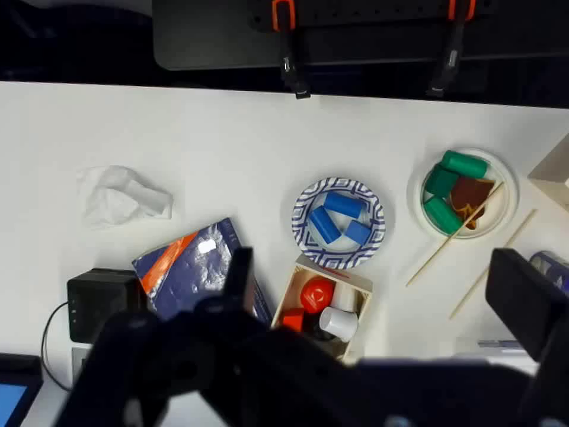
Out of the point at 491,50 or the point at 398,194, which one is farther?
the point at 398,194

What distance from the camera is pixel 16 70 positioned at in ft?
5.013

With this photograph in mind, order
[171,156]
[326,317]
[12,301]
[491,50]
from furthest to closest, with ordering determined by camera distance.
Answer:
[12,301], [171,156], [326,317], [491,50]

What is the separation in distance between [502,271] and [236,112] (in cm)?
64.5

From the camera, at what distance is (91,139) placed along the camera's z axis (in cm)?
80.3

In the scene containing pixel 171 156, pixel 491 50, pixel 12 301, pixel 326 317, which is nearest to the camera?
pixel 491 50

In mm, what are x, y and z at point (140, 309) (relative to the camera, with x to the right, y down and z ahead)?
(-263, 175, 796)

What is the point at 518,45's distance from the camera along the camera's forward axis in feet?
1.707

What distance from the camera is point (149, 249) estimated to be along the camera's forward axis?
0.806 meters

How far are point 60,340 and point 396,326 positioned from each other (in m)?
0.654

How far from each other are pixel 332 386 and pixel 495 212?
0.670 meters

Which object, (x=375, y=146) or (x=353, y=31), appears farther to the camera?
(x=375, y=146)

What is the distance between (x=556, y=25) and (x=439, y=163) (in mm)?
228

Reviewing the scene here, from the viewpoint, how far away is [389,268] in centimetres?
72.2

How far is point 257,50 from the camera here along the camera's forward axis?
23.49 inches

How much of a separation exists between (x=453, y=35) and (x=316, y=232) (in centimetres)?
35.7

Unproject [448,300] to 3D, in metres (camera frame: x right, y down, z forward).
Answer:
(0.268, 0.143, 0.707)

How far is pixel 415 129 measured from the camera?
0.686 m

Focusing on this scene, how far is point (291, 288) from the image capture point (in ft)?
2.387

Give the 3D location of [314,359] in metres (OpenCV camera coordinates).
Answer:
(0.006, 0.030, 0.088)

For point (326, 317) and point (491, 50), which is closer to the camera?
point (491, 50)

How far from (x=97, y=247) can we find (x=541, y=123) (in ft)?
2.576

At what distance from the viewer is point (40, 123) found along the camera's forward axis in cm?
82.1
